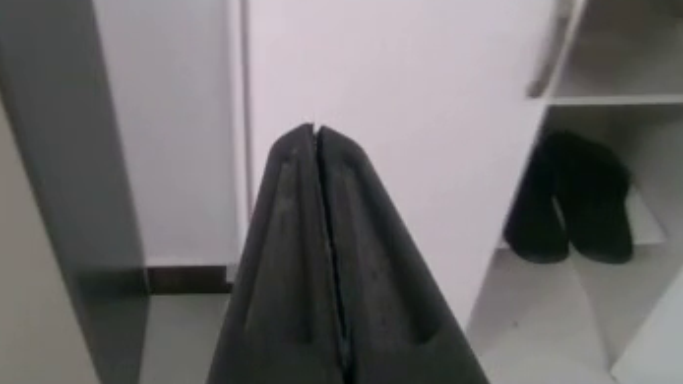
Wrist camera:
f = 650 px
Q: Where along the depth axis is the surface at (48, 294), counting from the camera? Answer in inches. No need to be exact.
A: 26 in from the camera.
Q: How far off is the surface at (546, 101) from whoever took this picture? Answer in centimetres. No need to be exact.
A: That's 56 cm.
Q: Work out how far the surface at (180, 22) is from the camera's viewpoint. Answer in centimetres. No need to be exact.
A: I'd say 77 cm.
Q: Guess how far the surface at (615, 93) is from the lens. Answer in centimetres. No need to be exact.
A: The depth is 65 cm.
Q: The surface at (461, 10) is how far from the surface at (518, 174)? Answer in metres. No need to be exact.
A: Just about 0.19 m.
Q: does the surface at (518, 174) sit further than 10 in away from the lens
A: Yes
